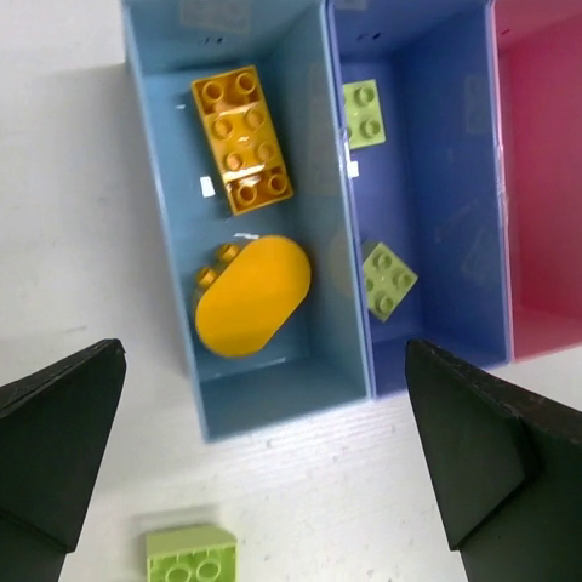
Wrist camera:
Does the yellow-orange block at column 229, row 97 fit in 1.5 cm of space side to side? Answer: No
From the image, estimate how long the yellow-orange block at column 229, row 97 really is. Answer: I'd say 6.2 cm.
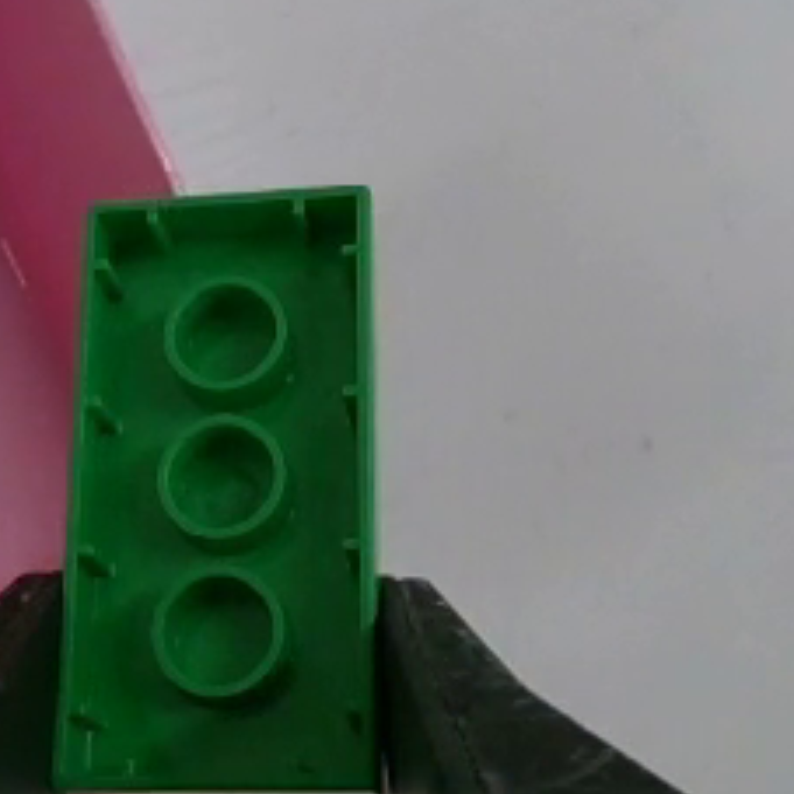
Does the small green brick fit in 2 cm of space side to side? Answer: No
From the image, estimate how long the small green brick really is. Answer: I'd say 6.2 cm.
